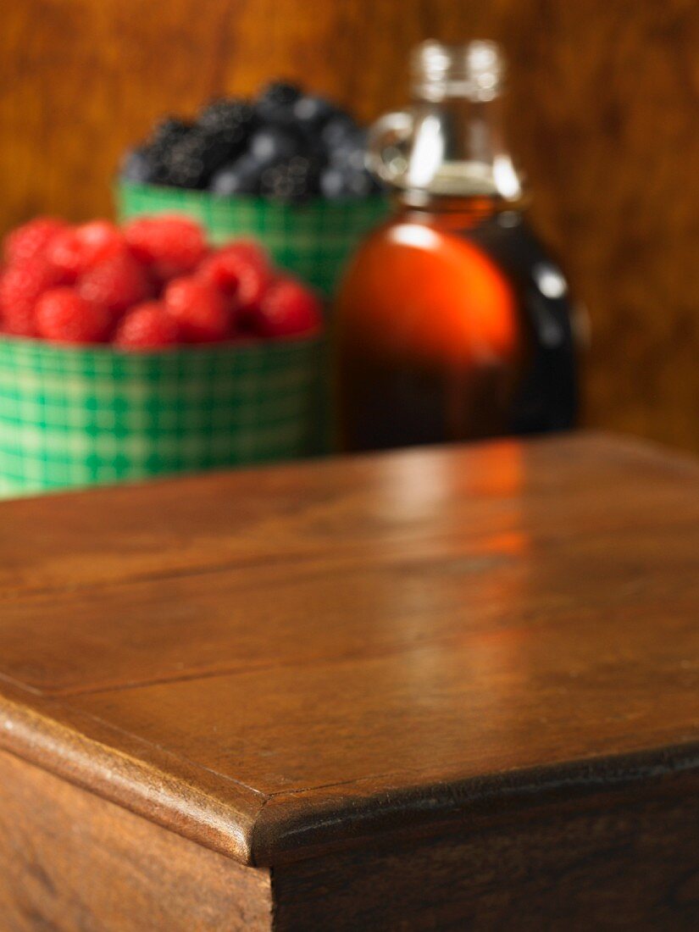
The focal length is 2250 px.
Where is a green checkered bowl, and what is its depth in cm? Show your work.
Pixel: (270, 224)
Opposite edges: (115, 196), (360, 240)
Size in the image = sqrt((360 - 115)^2 + (240 - 196)^2) = 249 px
Physical size: about 10.5 cm
Depth = focal length * physical size / size in the image = 2250 * 10.5 / 249 = 94.9 cm
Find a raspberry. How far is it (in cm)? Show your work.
Pixel: (166, 244)
Opposite edges: (124, 232), (204, 254)
Size in the image = sqrt((204 - 124)^2 + (254 - 232)^2) = 83 px
Physical size: about 3.3 cm
Depth = focal length * physical size / size in the image = 2250 * 3.3 / 83 = 89.5 cm
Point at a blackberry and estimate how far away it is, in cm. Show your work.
Pixel: (193, 159)
Opposite edges: (167, 179), (219, 142)
Size in the image = sqrt((219 - 167)^2 + (179 - 142)^2) = 64 px
Physical size: about 2.7 cm
Depth = focal length * physical size / size in the image = 2250 * 2.7 / 64 = 94.9 cm
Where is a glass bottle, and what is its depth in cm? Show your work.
Pixel: (451, 279)
Opposite edges: (451, 47), (454, 438)
Size in the image = sqrt((454 - 451)^2 + (438 - 47)^2) = 391 px
Physical size: about 15.6 cm
Depth = focal length * physical size / size in the image = 2250 * 15.6 / 391 = 89.8 cm
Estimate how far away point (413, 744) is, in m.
0.612
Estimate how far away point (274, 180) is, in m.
0.939
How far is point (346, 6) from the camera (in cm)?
119.5
